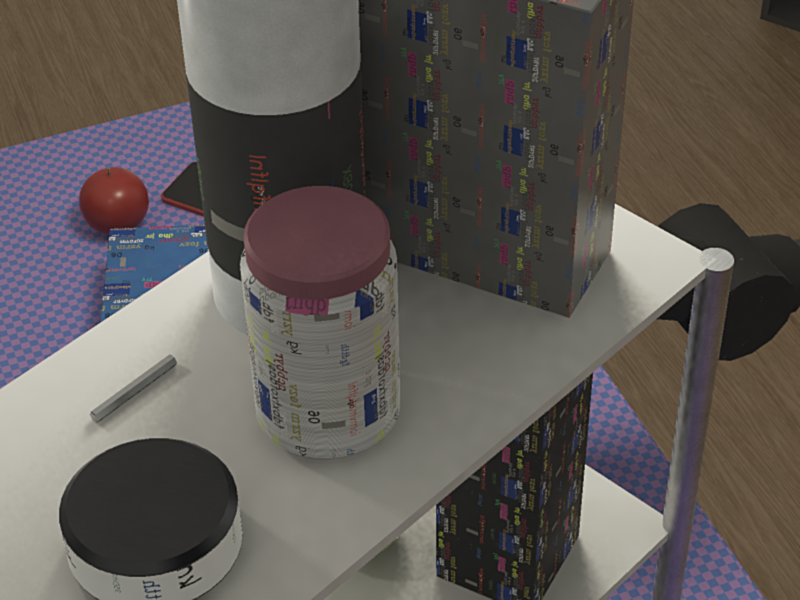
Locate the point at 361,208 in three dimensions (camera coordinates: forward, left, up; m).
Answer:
(0.826, 0.019, 0.044)

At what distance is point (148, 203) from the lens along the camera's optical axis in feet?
5.694

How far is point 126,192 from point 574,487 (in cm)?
76.3

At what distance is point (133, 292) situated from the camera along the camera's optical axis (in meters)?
1.596

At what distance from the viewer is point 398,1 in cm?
86.2

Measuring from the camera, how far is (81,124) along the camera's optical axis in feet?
10.247

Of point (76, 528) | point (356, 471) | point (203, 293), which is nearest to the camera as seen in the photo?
point (76, 528)

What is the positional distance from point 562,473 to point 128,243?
0.718 m

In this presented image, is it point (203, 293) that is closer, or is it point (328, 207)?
point (328, 207)

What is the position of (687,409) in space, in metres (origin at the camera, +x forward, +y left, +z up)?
(1.058, -0.177, -0.067)

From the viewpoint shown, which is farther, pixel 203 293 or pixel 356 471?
pixel 203 293

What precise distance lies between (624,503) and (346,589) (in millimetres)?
199

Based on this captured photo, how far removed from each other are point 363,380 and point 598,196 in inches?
7.06

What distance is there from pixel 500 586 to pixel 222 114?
0.398 m

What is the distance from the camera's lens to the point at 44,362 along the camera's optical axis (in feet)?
3.058

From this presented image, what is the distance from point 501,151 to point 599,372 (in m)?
0.725

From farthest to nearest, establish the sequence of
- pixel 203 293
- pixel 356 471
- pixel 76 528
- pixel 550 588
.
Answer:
pixel 550 588 > pixel 203 293 > pixel 356 471 > pixel 76 528

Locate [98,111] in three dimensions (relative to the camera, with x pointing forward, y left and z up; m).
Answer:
(3.151, 0.553, 0.346)

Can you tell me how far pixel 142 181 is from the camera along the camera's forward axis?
173.6 centimetres

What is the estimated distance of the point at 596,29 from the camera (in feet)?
2.718

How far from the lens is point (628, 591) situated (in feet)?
4.626

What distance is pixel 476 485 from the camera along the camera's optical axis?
1.036 meters
